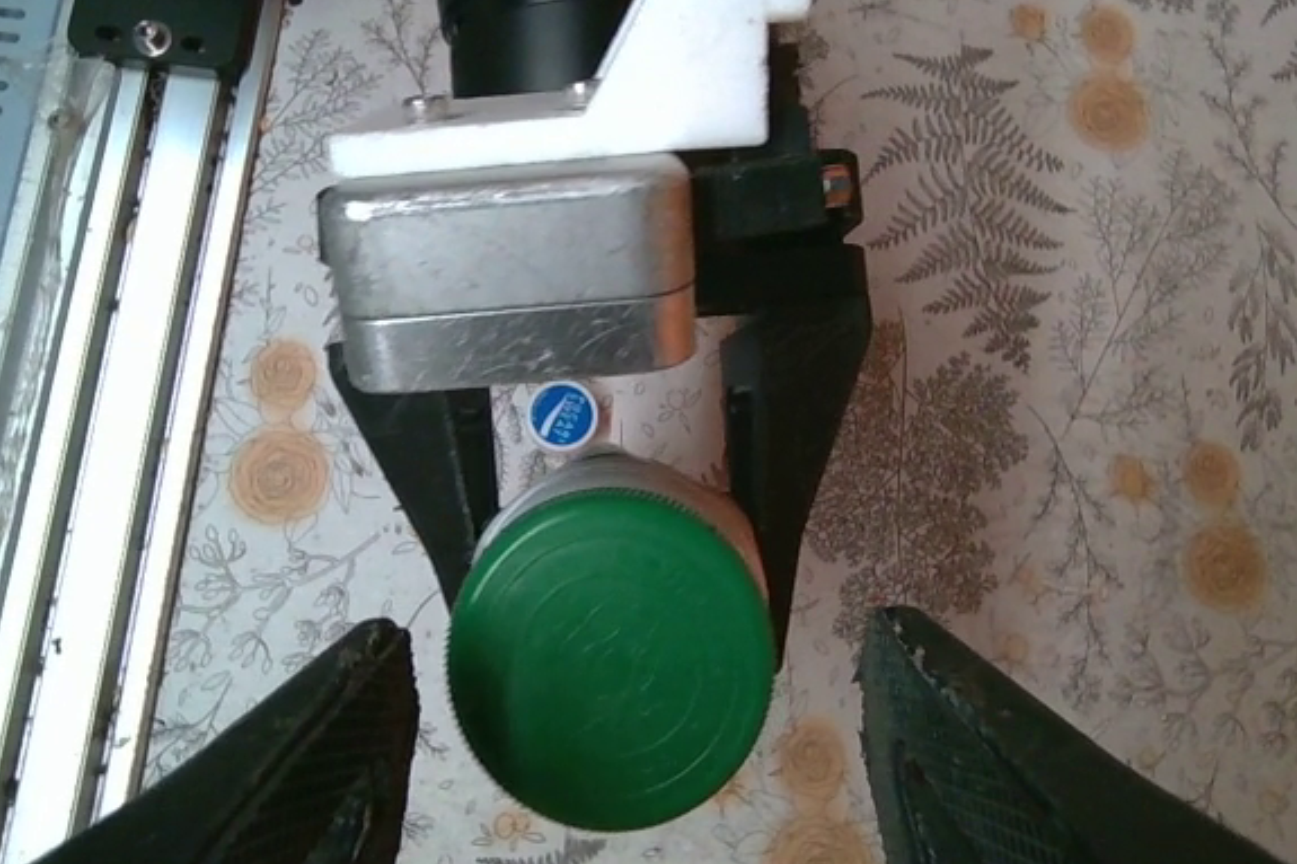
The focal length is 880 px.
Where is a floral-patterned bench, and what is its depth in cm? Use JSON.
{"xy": [1070, 260], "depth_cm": 40.1}
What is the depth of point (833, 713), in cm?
35.4
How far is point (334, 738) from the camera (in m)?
0.071
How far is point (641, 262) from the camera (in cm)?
9.6
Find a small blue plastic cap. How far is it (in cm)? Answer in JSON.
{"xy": [562, 409], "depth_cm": 35.4}
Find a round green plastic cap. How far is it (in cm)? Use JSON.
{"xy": [610, 668], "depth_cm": 10.2}
